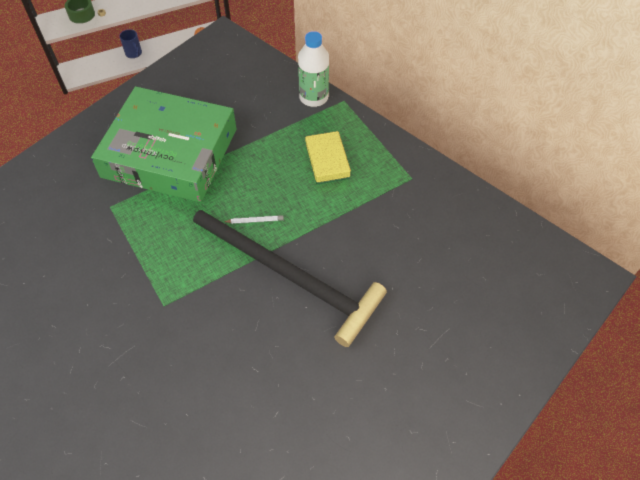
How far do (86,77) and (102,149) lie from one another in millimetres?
1617

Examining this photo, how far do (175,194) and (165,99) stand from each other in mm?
187

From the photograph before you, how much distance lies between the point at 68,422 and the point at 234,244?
36.3 cm

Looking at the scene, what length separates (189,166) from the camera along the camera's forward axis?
1100 millimetres

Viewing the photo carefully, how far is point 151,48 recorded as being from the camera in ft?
8.70

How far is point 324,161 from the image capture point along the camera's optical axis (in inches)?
45.22

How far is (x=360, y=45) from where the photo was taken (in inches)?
59.92

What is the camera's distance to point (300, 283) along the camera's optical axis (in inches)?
40.30

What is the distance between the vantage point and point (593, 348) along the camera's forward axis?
6.464 feet

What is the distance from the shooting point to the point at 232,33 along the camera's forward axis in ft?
4.49

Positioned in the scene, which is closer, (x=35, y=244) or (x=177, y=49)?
(x=35, y=244)

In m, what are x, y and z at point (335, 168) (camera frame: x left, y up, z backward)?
(-0.027, 0.126, -1.140)

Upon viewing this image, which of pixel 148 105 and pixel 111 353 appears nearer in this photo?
pixel 111 353

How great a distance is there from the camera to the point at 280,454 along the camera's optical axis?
902mm

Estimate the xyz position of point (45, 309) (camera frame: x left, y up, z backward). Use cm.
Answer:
(43.3, -11.0, -102.0)

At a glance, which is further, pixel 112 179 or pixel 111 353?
pixel 112 179

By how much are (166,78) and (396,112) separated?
57.9 centimetres
